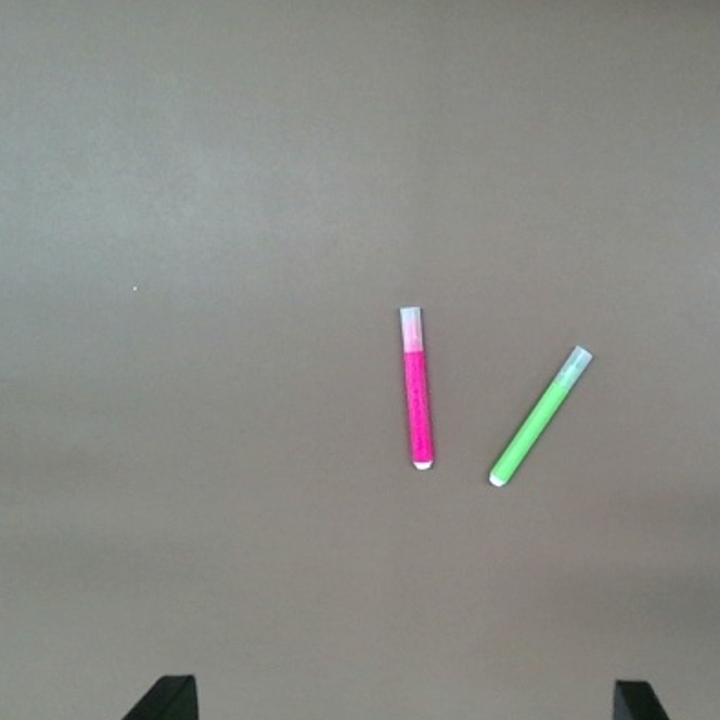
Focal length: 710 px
### In which direction, leftward or rightward from the camera, would a sideways sweep of the magenta-pink pen at <412, 315> bring it into contact with the green pen at <534, 424>?
Options: leftward | rightward
rightward

### Which direction would be a mistaken instruction for sliding from the magenta-pink pen at <412, 315> over to the green pen at <534, 424> in this image, right or left?
Options: left | right
left

### Counting pixel rows from the top of the image, which of the green pen at <534, 424> or the magenta-pink pen at <412, 315> has the higher row index?
Options: the magenta-pink pen | the green pen
the green pen

